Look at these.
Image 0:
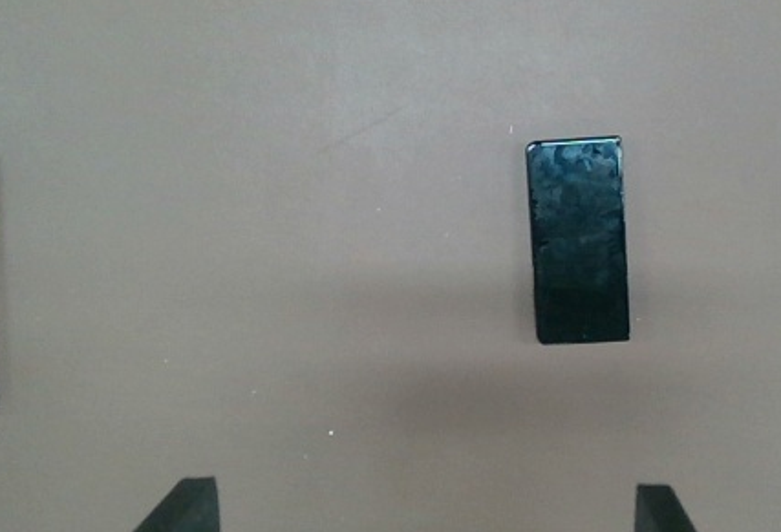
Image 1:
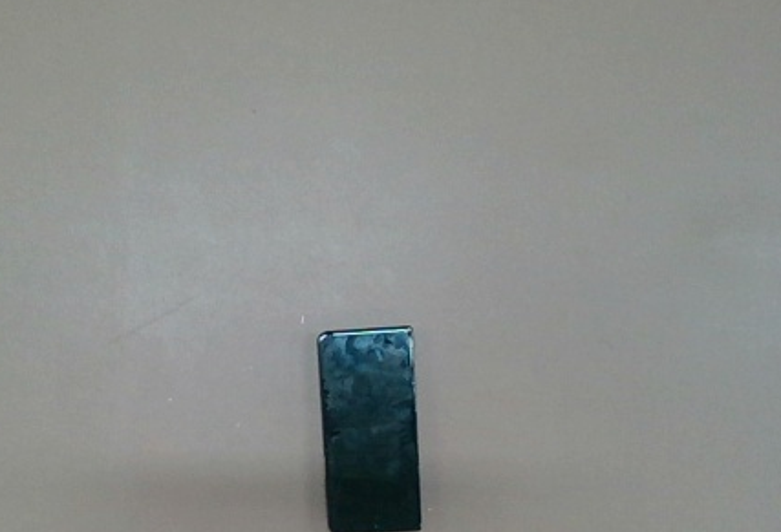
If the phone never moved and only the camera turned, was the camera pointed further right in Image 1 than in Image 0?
Yes.
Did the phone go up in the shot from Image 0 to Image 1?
No.
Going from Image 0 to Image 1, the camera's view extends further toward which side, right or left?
Right.
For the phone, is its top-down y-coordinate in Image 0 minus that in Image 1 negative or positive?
Negative.
